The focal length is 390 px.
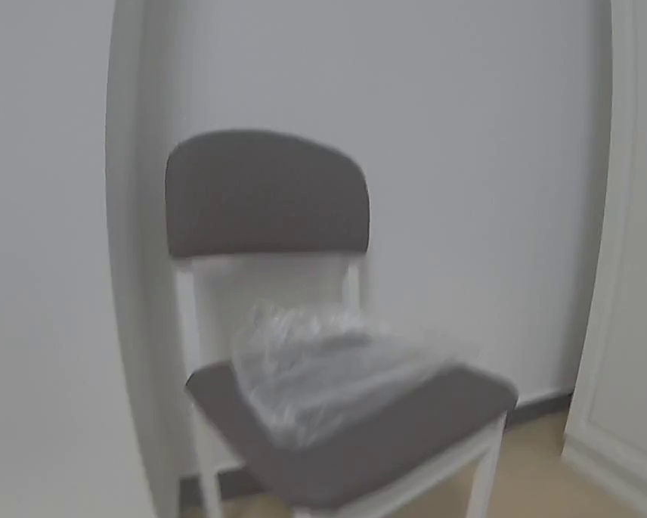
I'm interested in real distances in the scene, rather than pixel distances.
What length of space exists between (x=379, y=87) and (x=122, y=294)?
2.211 ft

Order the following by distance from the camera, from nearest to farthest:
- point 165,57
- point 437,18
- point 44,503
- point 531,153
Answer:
1. point 44,503
2. point 165,57
3. point 437,18
4. point 531,153

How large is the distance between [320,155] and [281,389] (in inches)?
18.11

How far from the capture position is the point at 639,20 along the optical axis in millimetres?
716

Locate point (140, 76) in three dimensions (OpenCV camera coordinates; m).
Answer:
(-0.351, -0.356, 0.712)

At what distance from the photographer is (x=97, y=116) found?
1.497ft

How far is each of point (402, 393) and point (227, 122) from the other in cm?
61.2

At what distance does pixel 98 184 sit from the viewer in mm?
466

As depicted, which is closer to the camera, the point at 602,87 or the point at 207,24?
the point at 207,24

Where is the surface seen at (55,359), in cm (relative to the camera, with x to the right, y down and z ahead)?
(-36.1, 11.7, 46.3)

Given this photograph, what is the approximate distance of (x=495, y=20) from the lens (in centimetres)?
92.9

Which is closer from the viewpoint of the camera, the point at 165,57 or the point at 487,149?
the point at 165,57

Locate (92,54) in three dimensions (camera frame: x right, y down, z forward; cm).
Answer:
(-28.8, -26.2, 44.2)

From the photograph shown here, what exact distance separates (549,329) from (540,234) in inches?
12.87

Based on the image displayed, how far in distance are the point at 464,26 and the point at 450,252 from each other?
589mm

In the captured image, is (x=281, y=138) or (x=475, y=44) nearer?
(x=281, y=138)

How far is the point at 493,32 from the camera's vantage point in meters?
0.932

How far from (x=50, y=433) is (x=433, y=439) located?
20.50 inches

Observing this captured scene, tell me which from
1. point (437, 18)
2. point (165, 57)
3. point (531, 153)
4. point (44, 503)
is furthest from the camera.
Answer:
point (531, 153)

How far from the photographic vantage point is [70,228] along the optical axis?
45.9 centimetres

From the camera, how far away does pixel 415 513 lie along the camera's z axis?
2.542ft

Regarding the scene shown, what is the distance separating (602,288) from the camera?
0.854 meters

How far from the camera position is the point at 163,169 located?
748mm
